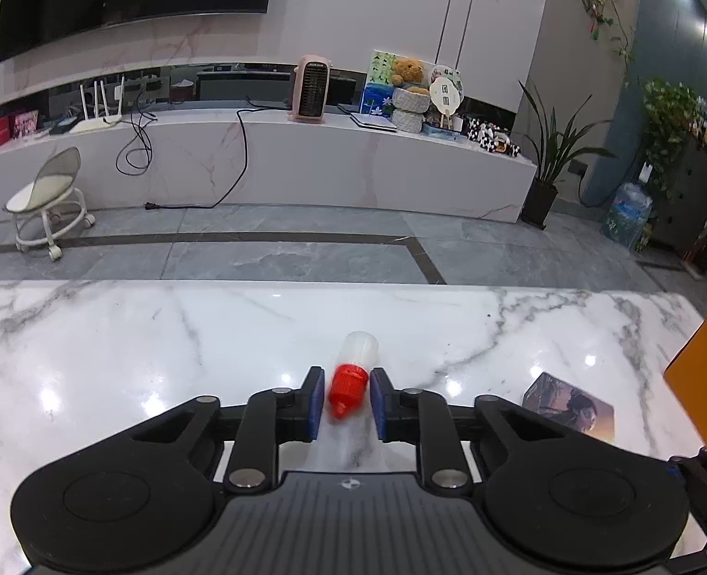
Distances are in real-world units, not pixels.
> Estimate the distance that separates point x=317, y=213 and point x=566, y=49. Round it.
Roughly 155 centimeters in a straight line.
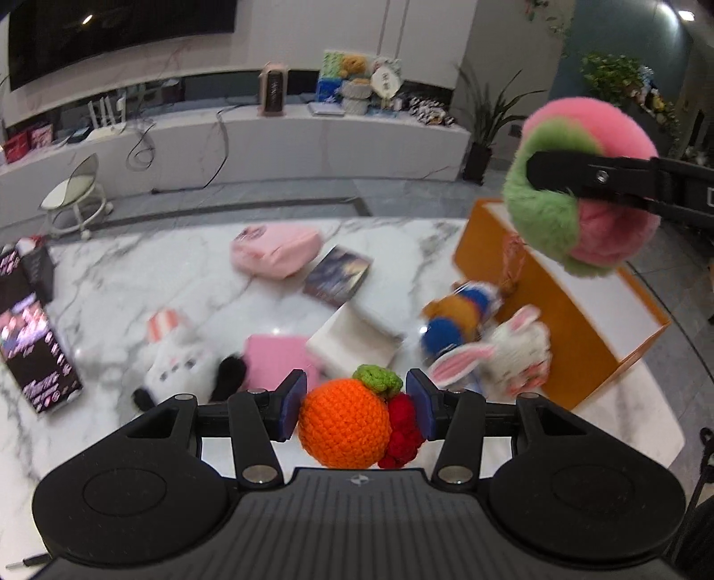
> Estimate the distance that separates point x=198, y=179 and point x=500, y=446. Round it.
Roughly 150 centimeters in a straight line.
